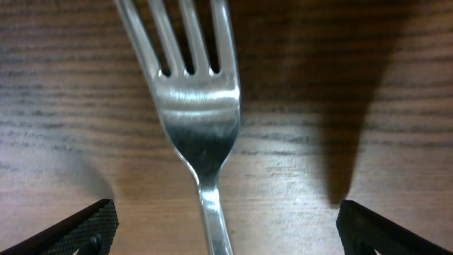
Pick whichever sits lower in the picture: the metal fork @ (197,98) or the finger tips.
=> the finger tips
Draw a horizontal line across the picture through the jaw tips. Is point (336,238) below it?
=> yes
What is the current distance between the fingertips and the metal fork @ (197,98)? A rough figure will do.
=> 5 centimeters
